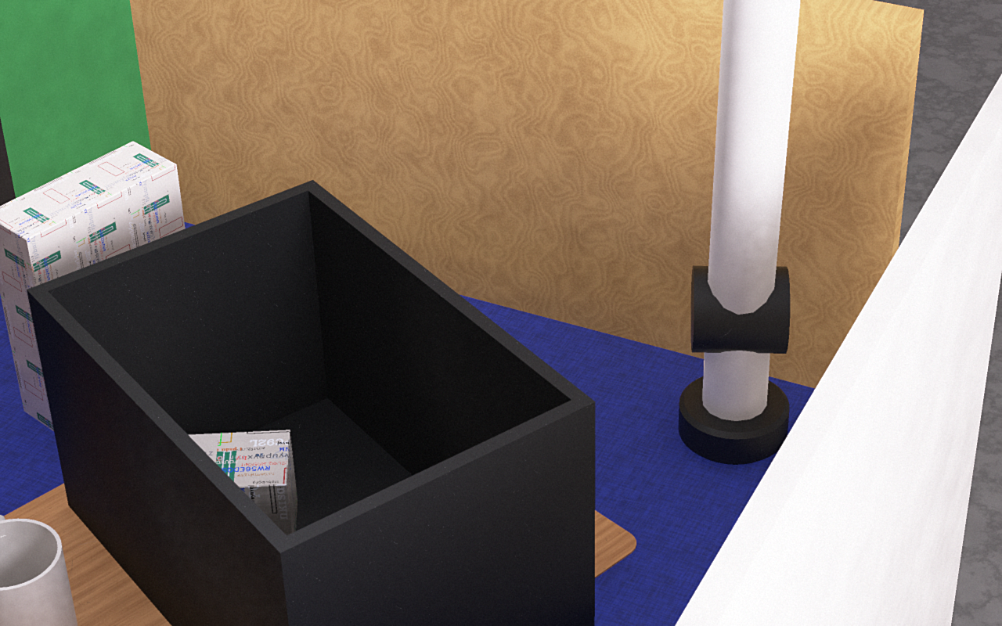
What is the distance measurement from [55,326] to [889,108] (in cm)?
72.3

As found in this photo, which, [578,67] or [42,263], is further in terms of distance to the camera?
[578,67]

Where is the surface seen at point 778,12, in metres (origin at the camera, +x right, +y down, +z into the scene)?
(0.195, -0.211, 1.436)

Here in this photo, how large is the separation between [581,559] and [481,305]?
456mm

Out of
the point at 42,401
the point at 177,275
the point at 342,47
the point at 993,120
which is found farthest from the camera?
the point at 342,47

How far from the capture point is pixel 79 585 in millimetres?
1625

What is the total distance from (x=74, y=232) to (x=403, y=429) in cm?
31.8

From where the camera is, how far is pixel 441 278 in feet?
6.85

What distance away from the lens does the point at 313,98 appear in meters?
2.03

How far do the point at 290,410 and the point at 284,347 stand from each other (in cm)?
6.8

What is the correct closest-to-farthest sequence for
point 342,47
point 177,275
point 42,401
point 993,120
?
1. point 993,120
2. point 177,275
3. point 42,401
4. point 342,47

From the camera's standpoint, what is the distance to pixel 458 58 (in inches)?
75.78

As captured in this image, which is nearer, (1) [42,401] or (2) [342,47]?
(1) [42,401]

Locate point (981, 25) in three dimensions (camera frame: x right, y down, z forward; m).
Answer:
(0.900, -0.539, 3.826)

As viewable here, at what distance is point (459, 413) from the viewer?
160.4cm

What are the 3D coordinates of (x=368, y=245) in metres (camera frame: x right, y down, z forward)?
(-0.106, -0.054, 1.630)

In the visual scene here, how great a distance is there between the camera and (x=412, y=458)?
1.71 m

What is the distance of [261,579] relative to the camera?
4.508 ft

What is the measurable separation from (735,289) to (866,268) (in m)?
0.26

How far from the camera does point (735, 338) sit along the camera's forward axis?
5.457 feet

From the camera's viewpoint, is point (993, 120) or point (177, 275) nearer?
point (993, 120)

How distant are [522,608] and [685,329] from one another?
0.54 m

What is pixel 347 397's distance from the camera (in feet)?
5.83
